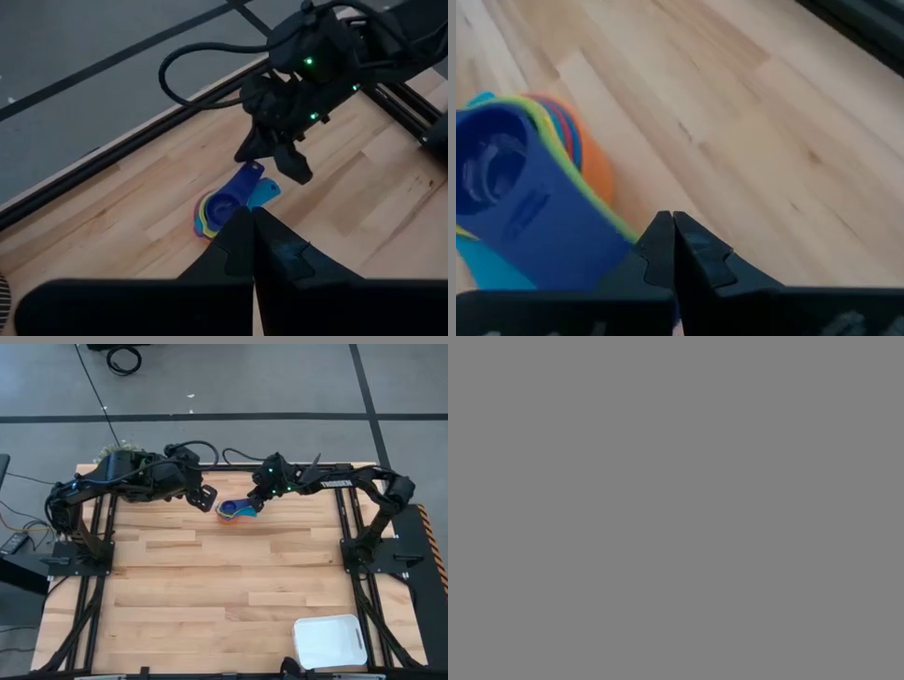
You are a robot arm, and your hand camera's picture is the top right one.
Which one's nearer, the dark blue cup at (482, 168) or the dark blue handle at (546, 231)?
dark blue handle

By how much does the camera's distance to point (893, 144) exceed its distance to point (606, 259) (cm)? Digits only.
6.1

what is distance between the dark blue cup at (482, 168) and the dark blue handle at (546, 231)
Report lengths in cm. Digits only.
5.6

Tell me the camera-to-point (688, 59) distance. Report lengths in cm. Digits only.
21.2

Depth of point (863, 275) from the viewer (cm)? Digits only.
15.1

